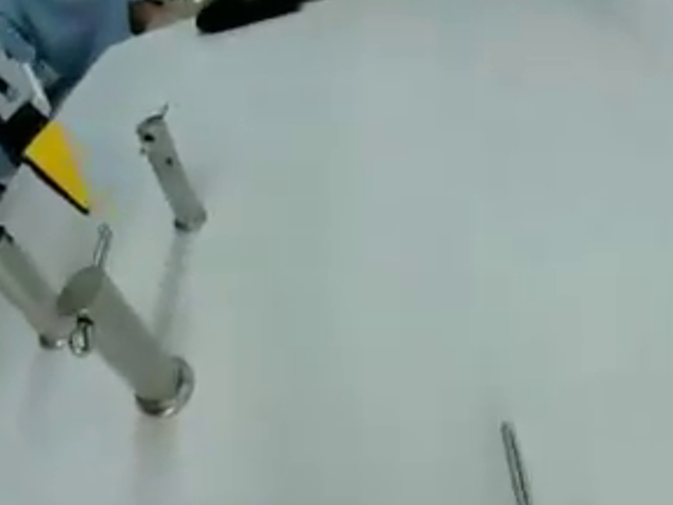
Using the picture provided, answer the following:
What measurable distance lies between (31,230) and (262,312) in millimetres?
204

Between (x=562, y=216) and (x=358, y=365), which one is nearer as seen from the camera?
(x=358, y=365)

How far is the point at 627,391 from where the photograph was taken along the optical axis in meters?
0.153

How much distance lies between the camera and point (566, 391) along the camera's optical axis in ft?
0.517

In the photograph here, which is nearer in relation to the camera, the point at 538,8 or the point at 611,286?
the point at 611,286

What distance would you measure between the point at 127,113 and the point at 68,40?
45.4 cm

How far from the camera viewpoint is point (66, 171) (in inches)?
8.76

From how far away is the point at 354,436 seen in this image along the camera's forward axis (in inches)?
6.33

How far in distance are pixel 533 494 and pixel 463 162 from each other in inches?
6.84

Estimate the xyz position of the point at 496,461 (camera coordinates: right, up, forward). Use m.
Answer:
(0.052, -0.068, 0.145)

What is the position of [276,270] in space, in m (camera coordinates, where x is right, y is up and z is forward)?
(-0.027, -0.007, 0.221)

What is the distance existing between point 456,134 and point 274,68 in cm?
17.3

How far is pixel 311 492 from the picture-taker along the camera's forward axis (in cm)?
14.9

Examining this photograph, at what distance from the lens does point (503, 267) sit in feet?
0.662

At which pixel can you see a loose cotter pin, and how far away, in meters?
(522, 496), 0.135 meters

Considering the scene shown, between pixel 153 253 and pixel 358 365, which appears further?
pixel 153 253

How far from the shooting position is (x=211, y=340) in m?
0.200

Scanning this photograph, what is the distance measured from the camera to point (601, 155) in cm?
24.9
